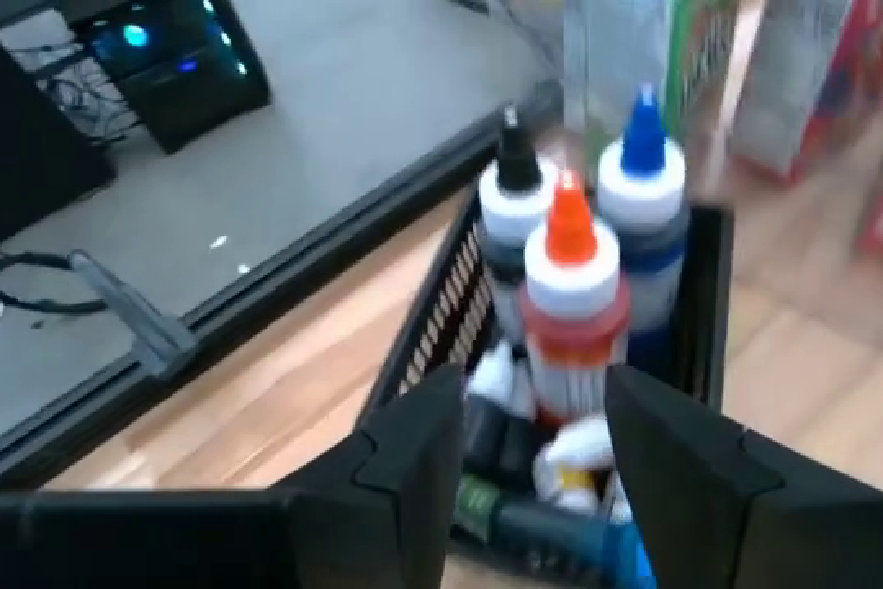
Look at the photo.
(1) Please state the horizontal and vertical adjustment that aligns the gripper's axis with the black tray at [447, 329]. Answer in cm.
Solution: The gripper should go 3 centimetres to the left and 3 centimetres down.
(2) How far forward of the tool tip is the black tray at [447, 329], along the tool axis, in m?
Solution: 0.11 metres or so.
